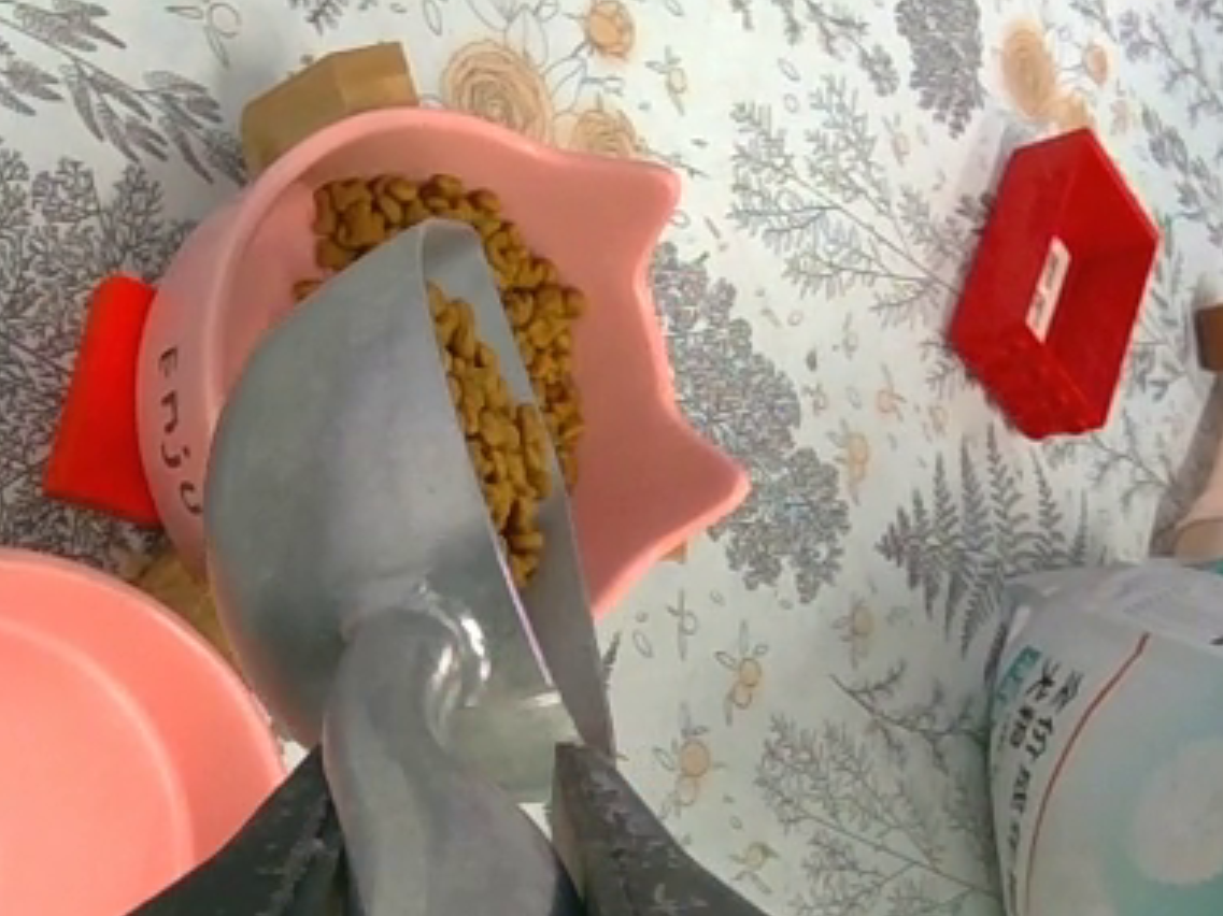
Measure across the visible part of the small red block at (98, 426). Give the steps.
True size ~ 5.0 cm
Edges: (95, 289), (101, 511)
Size in the image = sqrt((101 - 95)**2 + (511 - 289)**2) = 222 px
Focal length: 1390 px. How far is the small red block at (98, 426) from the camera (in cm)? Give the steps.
Depth = focal length * true size / size in the image = 1390 * 5.0 / 222 = 31.3 cm
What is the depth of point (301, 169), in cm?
28.2
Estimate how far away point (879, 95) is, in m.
0.50
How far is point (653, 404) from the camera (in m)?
0.34
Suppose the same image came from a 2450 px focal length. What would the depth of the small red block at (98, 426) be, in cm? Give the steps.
Depth = focal length * true size / size in the image = 2450 * 5.0 / 222 = 55.2 cm
